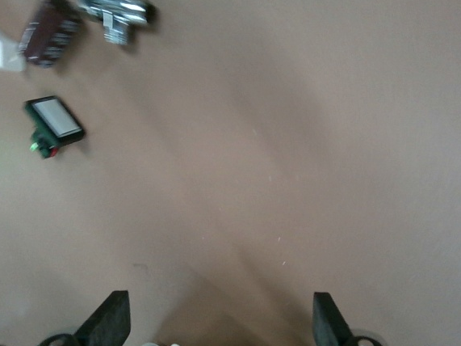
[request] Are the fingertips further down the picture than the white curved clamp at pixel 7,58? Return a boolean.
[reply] True.
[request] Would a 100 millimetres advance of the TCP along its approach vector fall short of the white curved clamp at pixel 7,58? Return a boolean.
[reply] True
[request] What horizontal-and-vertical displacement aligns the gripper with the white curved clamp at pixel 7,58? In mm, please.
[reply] Needs 217 millimetres left and 178 millimetres up to point at the white curved clamp at pixel 7,58.
